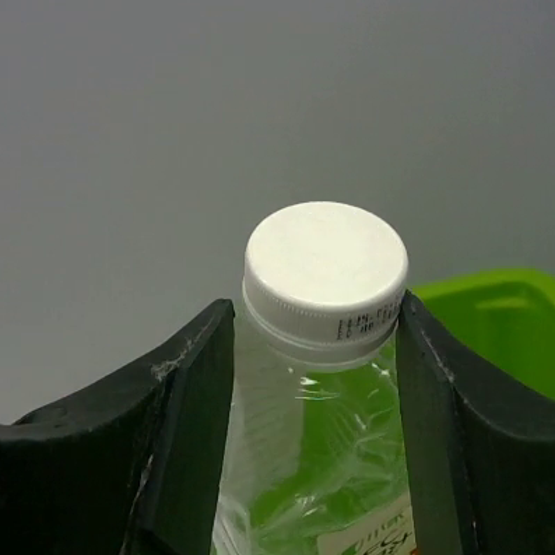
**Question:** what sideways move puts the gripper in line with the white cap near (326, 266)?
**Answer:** right by 0.1 inches

